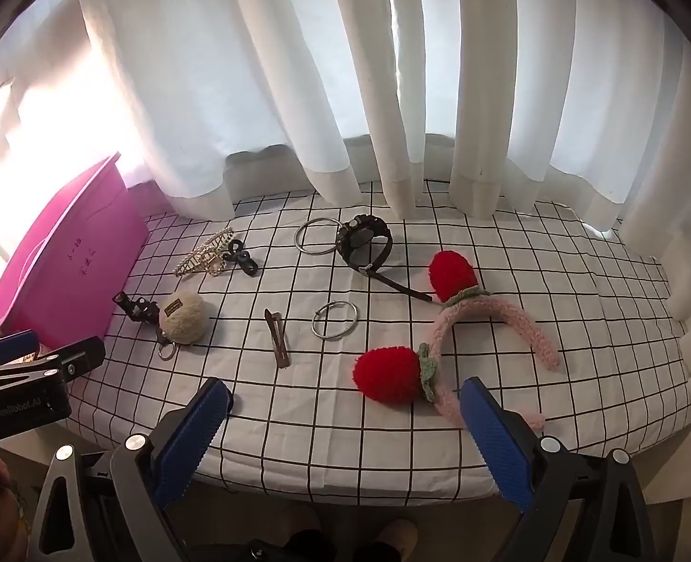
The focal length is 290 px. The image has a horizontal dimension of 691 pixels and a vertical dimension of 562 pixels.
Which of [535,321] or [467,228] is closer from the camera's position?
[535,321]

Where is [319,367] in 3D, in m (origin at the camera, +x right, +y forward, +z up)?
(-0.027, 0.294, -0.090)

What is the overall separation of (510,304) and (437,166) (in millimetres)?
275

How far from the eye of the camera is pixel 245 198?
500 mm

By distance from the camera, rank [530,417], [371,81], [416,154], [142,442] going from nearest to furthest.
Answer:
[142,442] → [530,417] → [371,81] → [416,154]

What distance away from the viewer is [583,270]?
1.074ft

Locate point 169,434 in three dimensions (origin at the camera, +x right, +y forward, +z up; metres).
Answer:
(-0.054, 0.067, -0.045)

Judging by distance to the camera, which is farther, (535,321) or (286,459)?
(535,321)

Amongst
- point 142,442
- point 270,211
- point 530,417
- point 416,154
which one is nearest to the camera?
point 142,442

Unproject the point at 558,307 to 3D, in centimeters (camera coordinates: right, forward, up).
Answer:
(27.3, 30.0, -2.7)

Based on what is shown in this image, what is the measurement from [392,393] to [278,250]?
0.255 m

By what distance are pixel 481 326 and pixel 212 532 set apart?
1.155 metres

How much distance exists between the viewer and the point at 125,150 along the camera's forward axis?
0.401m

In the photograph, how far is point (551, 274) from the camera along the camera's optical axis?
1.086 ft

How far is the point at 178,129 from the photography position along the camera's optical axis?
0.322 metres

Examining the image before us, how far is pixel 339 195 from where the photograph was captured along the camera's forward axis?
1.391 ft

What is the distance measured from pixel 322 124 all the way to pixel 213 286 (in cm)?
26.2

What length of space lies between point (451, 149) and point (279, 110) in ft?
0.892

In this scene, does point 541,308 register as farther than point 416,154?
No

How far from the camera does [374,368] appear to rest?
25.7cm

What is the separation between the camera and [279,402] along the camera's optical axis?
27.5 cm

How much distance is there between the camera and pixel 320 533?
66.8cm

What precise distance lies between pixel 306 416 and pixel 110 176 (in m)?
0.486
